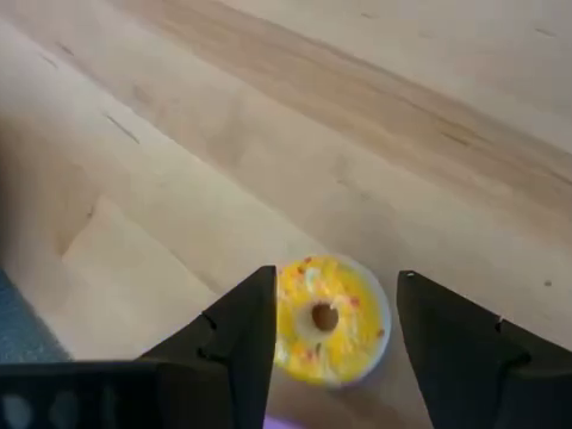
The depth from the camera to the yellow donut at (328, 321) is fifteen centimetres.
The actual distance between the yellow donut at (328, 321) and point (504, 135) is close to ten centimetres.
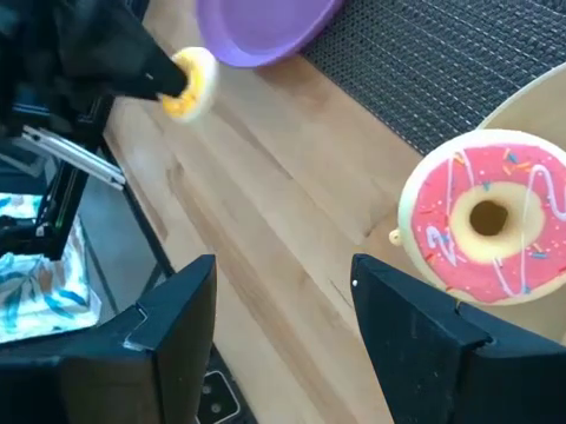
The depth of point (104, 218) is fifty-five centimetres.
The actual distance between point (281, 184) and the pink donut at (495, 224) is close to seventeen centimetres.
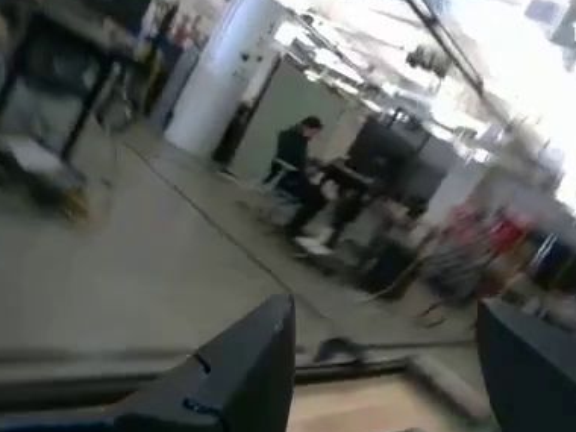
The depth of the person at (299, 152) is four hundred fifty-nine centimetres.
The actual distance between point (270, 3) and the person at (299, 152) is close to one hundred forty-six centimetres.
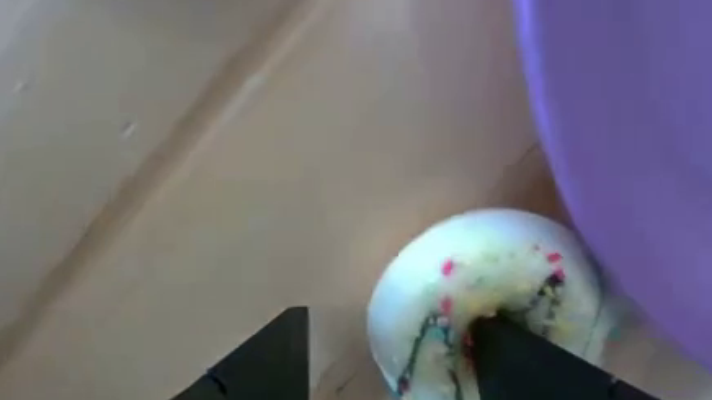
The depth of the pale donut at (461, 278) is eleven centimetres.
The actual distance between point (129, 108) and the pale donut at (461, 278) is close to seven centimetres.
